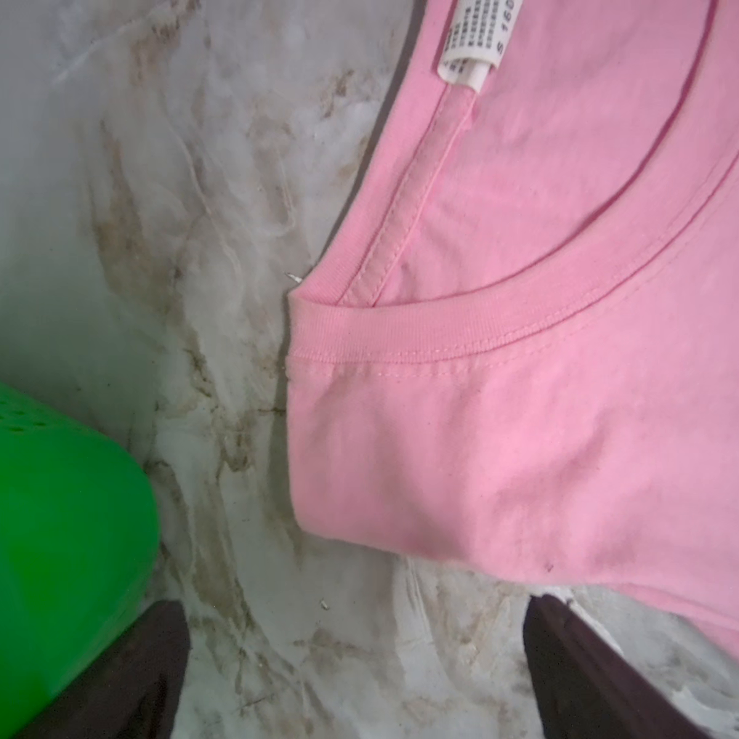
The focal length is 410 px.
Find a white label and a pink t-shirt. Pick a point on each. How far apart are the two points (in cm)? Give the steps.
White label: pixel (472, 60), depth ≈ 12.1 cm
Pink t-shirt: pixel (620, 367), depth ≈ 12.0 cm
Difference across the image ≈ 9.5 cm
Depth difference = 12.1 - 12.0 = 0.1 cm
Straight-line distance = √(difference across the image² + depth difference²) = √(9.5² + 0.1²) = 9.5 cm
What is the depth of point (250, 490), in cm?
15.0
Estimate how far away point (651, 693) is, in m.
0.07
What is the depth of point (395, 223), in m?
0.13
